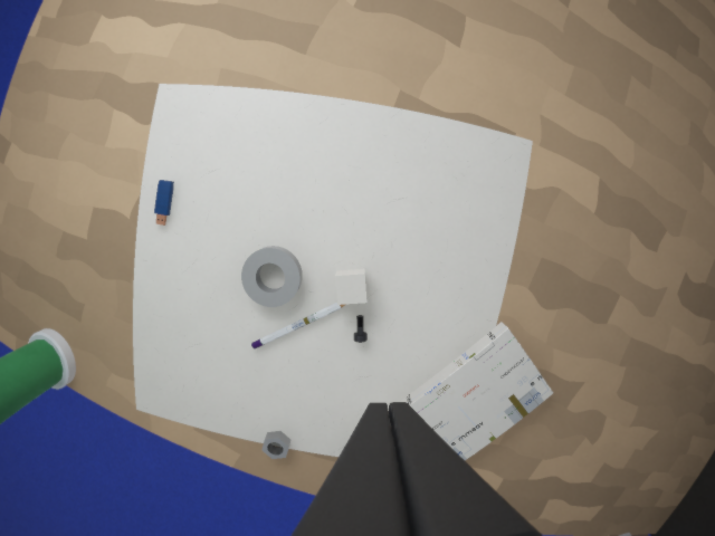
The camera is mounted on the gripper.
**Which sits further from the lens, the surface at (133, 102) or the nut at pixel (275, 450)?**
The nut at pixel (275, 450).

**I need the actual distance from the box at pixel (480, 393) to the bolt at pixel (360, 331), not the on-screen one.**
About 16.1 centimetres.

**Quick sanity check: the surface at (629, 218) more than 20 centimetres out from the camera? (yes/no)**
Yes.

**what is distance of the bolt at pixel (360, 331) to the camera**
About 41.8 centimetres.

**How far from the camera would you say the box at pixel (480, 393) is?**
About 42.0 centimetres.

**depth from camera for the plug at pixel (163, 201)**
About 39.5 centimetres.

**distance from camera to the pencil at pixel (296, 325)?**
About 42.1 centimetres.

